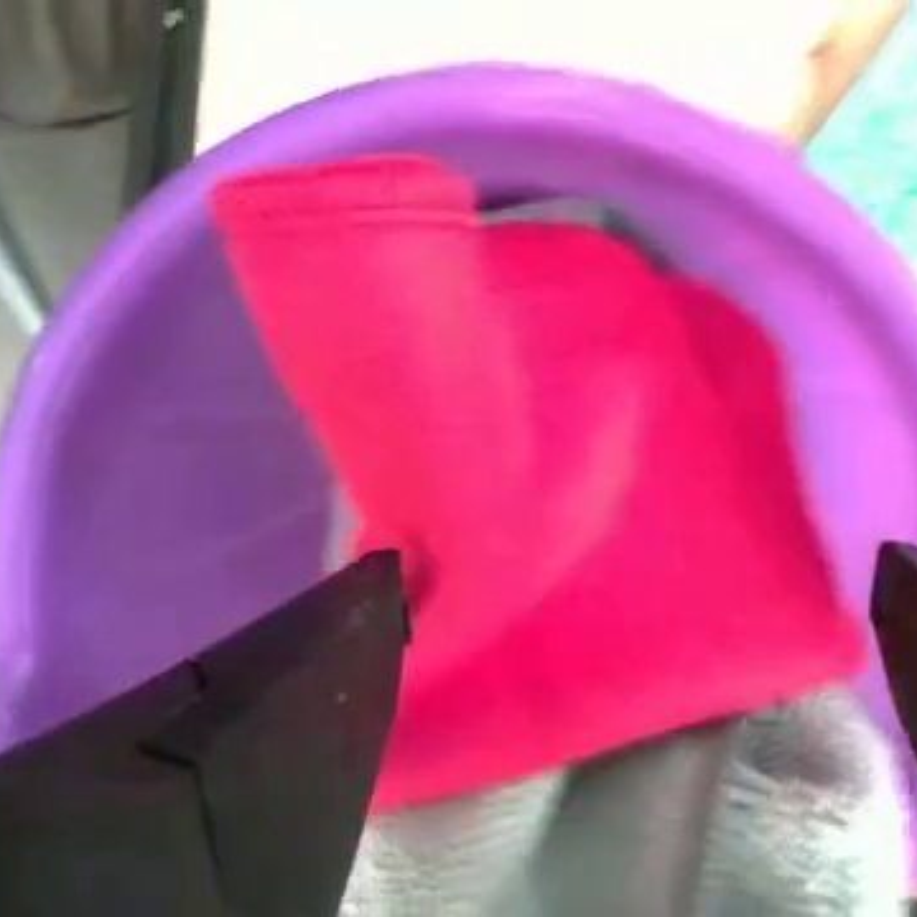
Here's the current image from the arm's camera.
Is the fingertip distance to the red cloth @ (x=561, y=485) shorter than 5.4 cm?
yes
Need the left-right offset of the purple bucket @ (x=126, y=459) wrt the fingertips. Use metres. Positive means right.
-0.09
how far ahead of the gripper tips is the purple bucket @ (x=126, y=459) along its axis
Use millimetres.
42
